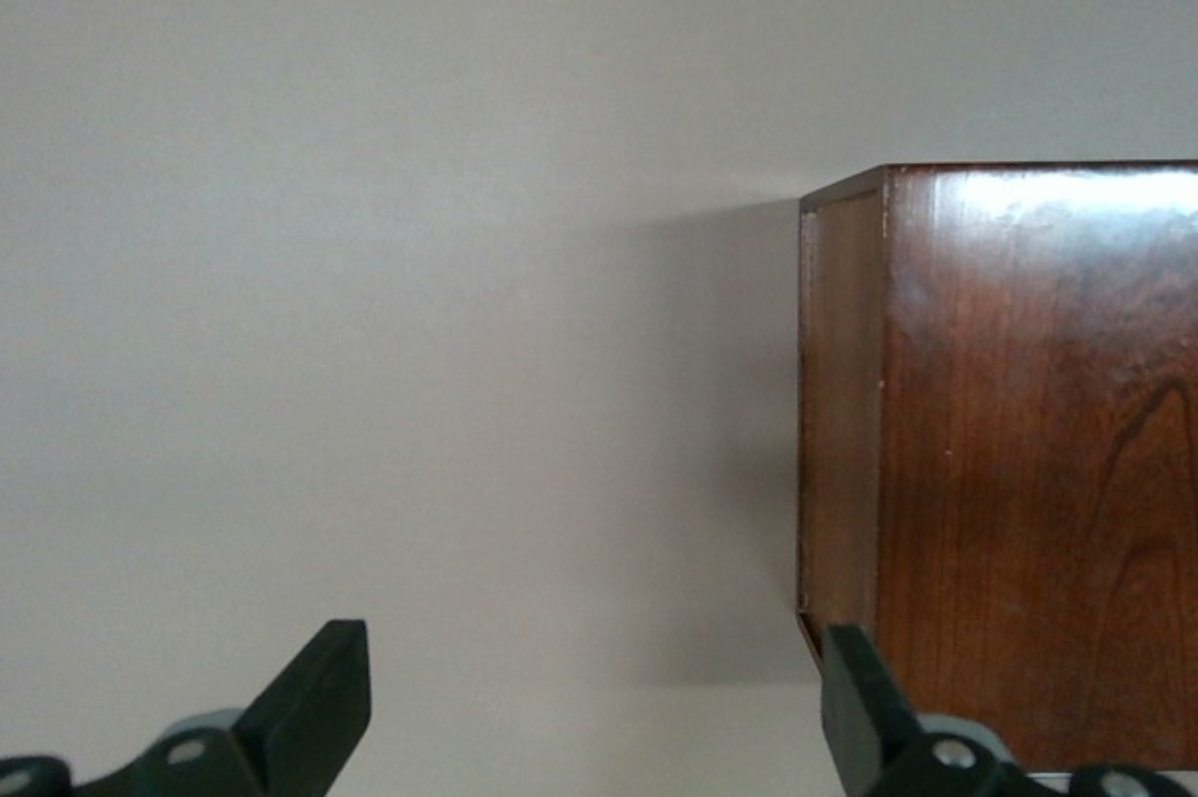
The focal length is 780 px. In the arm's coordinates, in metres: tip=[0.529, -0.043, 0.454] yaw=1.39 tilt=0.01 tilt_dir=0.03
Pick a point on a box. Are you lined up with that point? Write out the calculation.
Box: at (1037, 465)
Going straight down, the gripper lands at: (630, 392)
Error right in the picture ≈ 0.222 m
Error up in the picture ≈ -0.016 m
Picture right, in the arm's axes = (cos(yaw), sin(yaw)) = (cos(1.39), sin(1.39)) = (0.180, 0.984)
Picture up, in the arm's axes = (-sin(yaw), cos(yaw)) = (-0.984, 0.180)
Move = error right * picture right + error up * picture up = 0.222 * (0.180, 0.984) + (-0.016) * (-0.984, 0.180) = (0.056, 0.216) m
New position = tip + move = (0.529, -0.043) + (0.056, 0.216) = (0.585, 0.173) m
Length of the move = sqrt(0.056^2 + 0.216^2) = 0.223 m
Lined up (within 0.02 m)? 0.223 >= 0.02, so no
